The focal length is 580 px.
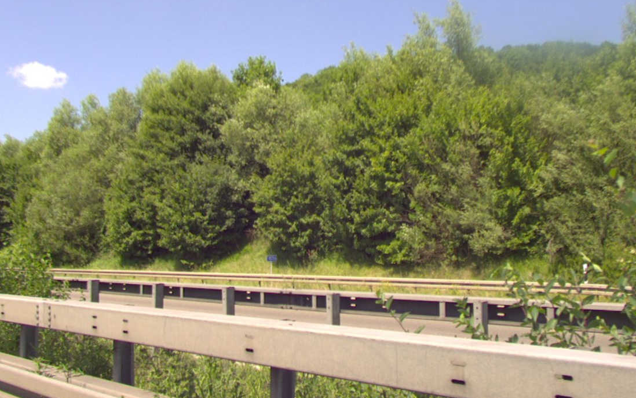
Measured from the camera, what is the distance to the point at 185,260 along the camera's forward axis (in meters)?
35.8

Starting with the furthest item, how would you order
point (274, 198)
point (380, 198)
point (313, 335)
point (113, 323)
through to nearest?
point (274, 198) → point (380, 198) → point (313, 335) → point (113, 323)

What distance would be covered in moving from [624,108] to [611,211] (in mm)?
4588

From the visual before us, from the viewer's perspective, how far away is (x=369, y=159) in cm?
2776

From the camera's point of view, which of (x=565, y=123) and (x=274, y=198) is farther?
(x=274, y=198)

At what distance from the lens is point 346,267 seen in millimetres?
28690

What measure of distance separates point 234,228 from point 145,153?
8555mm

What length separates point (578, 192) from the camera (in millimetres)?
22618

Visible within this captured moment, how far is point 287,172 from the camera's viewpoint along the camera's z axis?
1210 inches

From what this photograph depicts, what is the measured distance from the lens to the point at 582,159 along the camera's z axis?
2230cm

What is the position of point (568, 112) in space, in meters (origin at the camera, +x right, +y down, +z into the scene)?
(9.37, -3.12, 22.49)

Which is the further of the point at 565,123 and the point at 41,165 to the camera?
the point at 41,165

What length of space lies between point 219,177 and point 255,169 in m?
2.65

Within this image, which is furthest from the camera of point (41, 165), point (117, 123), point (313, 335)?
point (41, 165)

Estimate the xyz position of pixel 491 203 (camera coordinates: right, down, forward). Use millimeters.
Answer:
(7089, 197, 24172)

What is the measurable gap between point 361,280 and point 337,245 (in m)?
9.22

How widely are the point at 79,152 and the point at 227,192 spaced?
1660 cm

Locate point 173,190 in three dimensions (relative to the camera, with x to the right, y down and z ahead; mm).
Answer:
(-8856, -530, 35077)

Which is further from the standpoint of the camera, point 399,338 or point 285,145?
point 285,145

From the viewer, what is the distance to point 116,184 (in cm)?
4018

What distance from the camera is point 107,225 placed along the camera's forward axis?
43.6m

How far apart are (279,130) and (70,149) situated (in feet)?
94.3

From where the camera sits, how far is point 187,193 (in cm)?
3478
